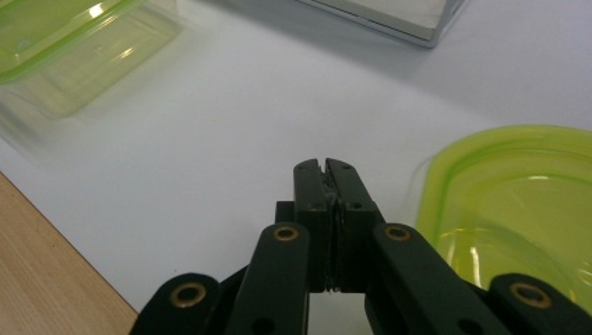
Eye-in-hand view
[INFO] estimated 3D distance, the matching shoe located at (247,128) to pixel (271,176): not visible
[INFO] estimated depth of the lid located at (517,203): 16.2 cm
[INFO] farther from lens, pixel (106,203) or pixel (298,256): pixel (106,203)
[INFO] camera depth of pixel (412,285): 5.4 cm
